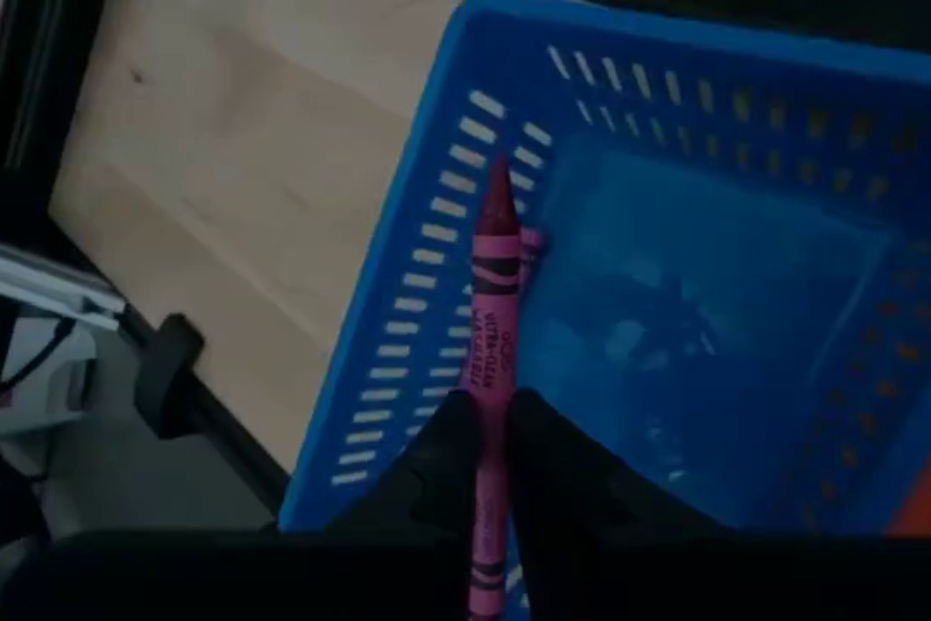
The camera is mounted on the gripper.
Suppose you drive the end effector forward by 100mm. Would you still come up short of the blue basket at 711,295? no
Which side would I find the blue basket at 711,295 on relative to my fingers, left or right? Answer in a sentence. With respect to the fingers, the blue basket at 711,295 is located on the right.
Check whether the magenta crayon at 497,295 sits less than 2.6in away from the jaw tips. yes
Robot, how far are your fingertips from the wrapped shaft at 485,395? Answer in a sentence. From the end effector fingertips to the wrapped shaft at 485,395 it is 15mm.
